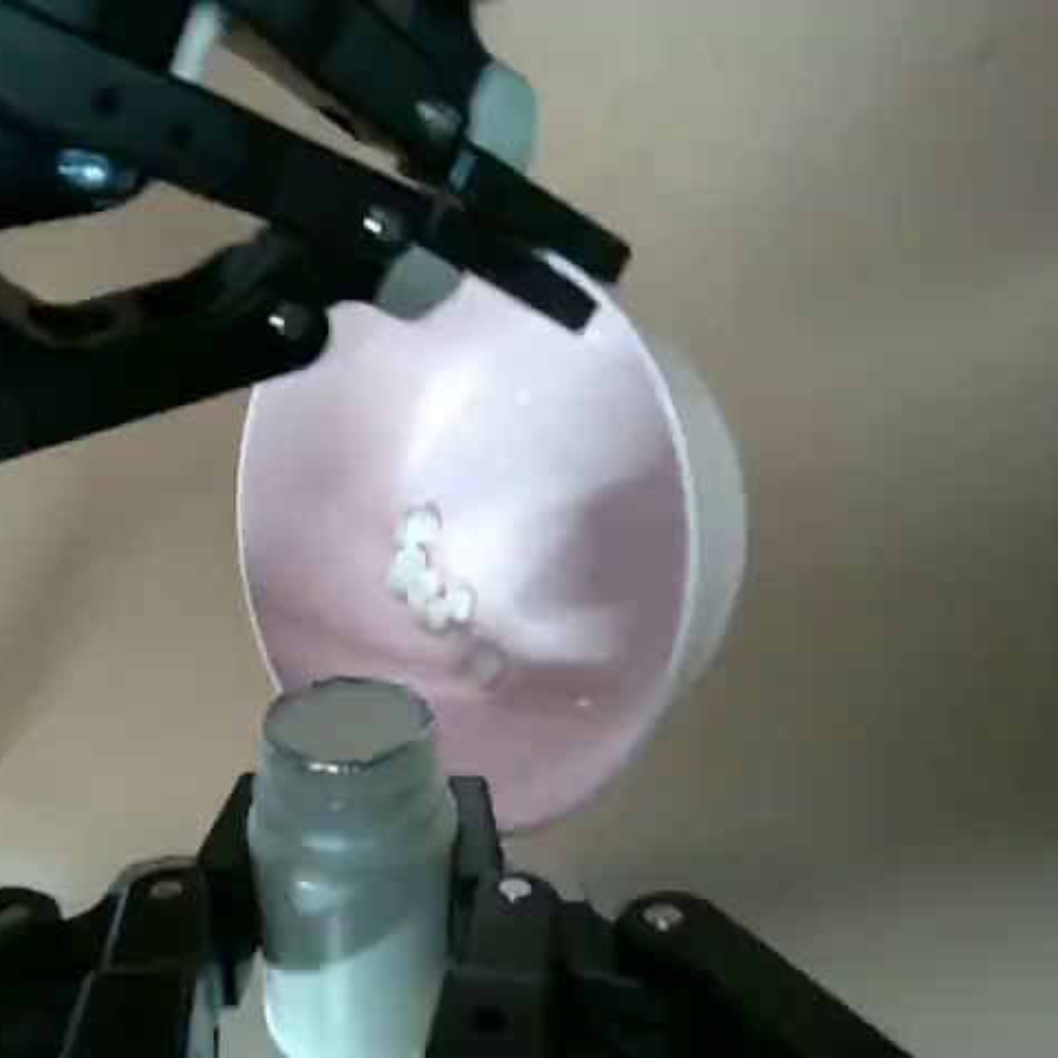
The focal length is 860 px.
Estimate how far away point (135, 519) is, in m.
0.46
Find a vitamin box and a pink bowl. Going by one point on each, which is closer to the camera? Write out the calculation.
Vitamin box: pixel (355, 895), depth ≈ 11.6 cm
Pink bowl: pixel (463, 505), depth ≈ 21.1 cm
Depths: 11.6 < 21.1
Closer to the camera: vitamin box
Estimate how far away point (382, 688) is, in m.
0.14
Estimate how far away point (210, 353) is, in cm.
12.2
